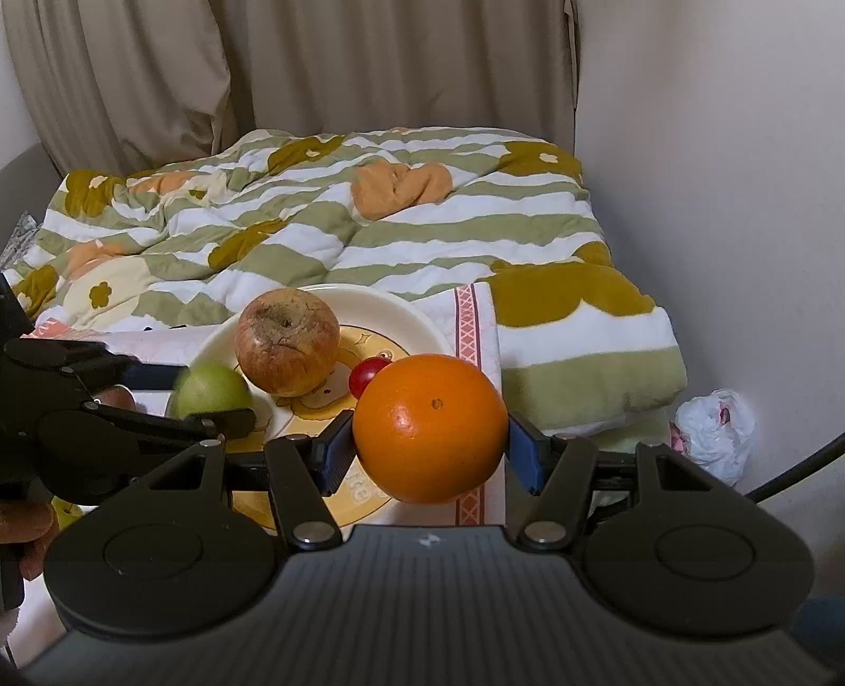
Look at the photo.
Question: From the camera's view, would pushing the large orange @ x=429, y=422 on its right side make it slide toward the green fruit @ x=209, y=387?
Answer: yes

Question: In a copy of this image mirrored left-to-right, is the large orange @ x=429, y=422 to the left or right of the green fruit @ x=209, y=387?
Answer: left

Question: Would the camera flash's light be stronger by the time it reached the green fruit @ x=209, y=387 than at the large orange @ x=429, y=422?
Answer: no

